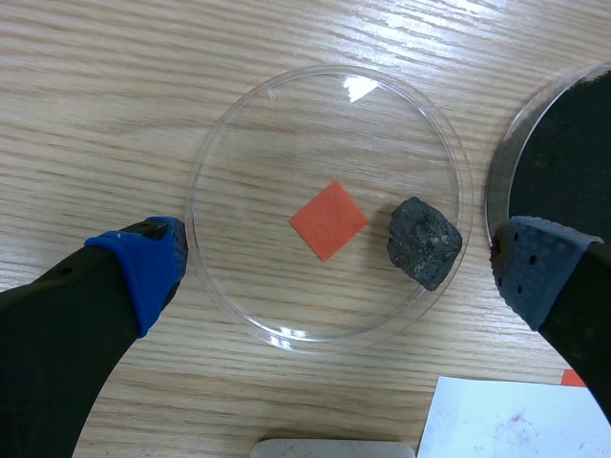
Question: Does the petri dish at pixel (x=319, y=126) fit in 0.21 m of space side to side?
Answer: yes

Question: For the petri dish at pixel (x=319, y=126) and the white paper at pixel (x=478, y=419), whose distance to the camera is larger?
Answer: the white paper

